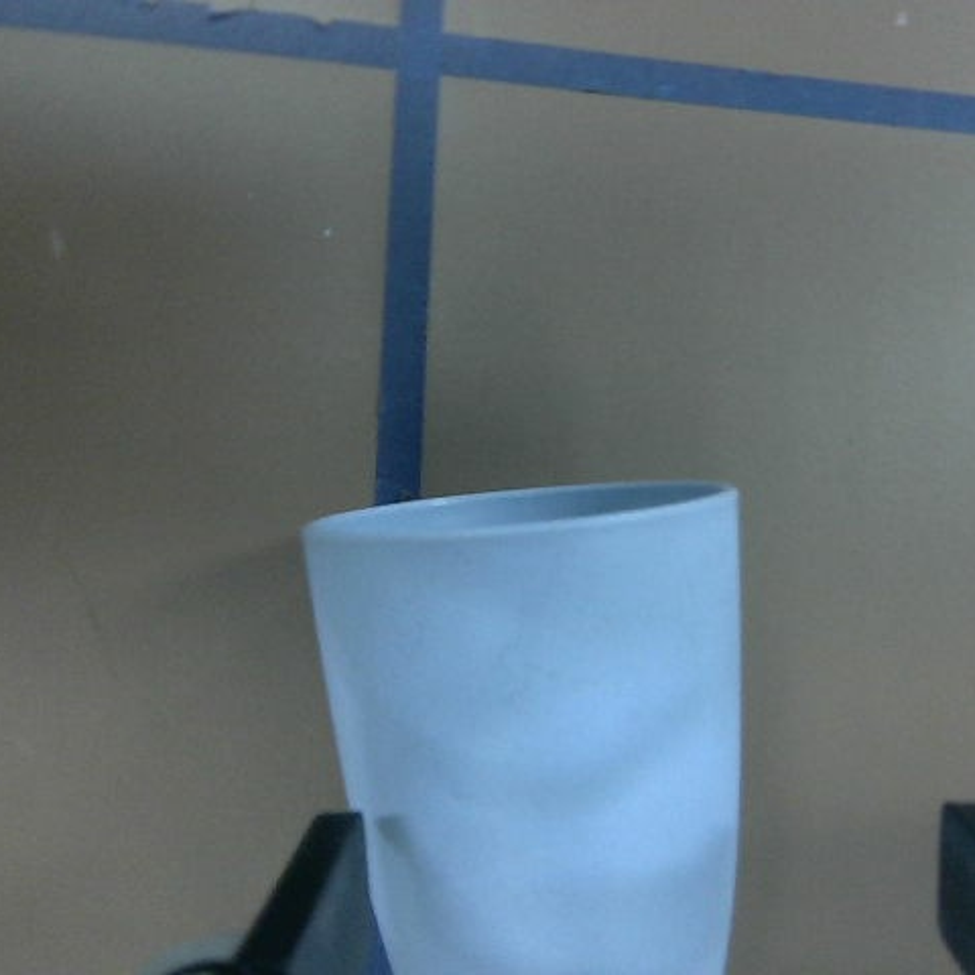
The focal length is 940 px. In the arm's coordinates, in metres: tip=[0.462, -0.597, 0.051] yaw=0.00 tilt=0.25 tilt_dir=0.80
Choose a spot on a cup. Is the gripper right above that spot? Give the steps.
Cup: pixel (529, 648)
Spot straight below the gripper: (647, 830)
Gap right in the picture ≈ -0.021 m
Gap up in the picture ≈ 0.033 m
Picture right, in the arm's axes = (cos(yaw), sin(yaw)) = (cos(0.00), sin(0.00)) = (1.000, 0.000)
Picture up, in the arm's axes = (-sin(yaw), cos(yaw)) = (0.000, 1.000)
Move = gap right × picture right + gap up × picture up = -0.021 × (1.000, 0.000) + 0.033 × (0.000, 1.000) = (-0.021, 0.033) m
Target = tip + move = (0.462, -0.597) + (-0.021, 0.033) = (0.441, -0.564) m
Length of the move = √((-0.021)² + 0.033²) = 0.039 m
Lined up (within 0.02 m)? 0.039 ≥ 0.02, so no
